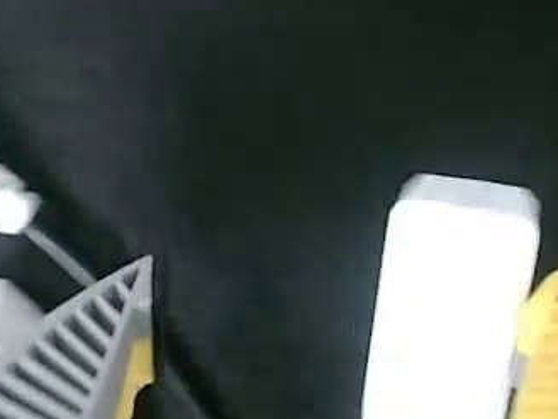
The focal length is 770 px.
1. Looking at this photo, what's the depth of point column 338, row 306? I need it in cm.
14.7 centimetres
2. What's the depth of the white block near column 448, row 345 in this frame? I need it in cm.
12.5 centimetres
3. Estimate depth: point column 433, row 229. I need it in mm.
122 millimetres
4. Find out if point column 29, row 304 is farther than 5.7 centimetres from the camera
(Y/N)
Y
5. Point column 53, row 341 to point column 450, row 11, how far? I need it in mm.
87 millimetres
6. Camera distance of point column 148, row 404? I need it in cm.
14.8 centimetres
